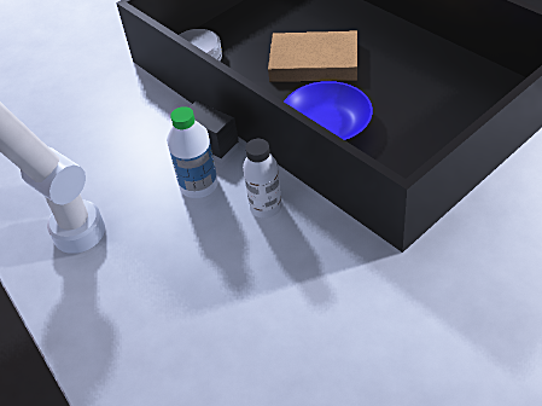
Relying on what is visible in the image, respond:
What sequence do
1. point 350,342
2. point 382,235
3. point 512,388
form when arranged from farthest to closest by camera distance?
point 382,235
point 350,342
point 512,388

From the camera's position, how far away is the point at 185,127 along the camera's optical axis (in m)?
0.920

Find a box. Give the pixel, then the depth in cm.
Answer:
(313,57), 114.1 cm

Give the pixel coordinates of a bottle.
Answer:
(191,155)

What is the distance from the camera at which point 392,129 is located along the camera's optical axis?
3.460 ft

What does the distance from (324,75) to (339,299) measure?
41.2 centimetres

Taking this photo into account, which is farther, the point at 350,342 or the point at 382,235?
the point at 382,235

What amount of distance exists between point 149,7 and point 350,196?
504mm

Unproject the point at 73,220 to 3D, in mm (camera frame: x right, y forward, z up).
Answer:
(-258, 928, -23)

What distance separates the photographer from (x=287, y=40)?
1177 mm

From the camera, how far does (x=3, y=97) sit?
3.918 feet

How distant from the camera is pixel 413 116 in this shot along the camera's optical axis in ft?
3.508

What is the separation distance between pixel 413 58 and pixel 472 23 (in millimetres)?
106

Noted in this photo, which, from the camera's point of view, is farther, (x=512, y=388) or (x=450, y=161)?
(x=450, y=161)

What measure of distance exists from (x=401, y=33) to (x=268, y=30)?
0.757ft

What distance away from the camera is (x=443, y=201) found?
91.7 cm

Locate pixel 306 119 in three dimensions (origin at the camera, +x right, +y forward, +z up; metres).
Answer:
(0.045, 0.915, 0.108)

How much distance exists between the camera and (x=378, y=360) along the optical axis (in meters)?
0.817

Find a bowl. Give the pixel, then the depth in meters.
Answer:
(333, 106), 1.093 meters

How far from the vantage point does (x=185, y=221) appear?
977 millimetres
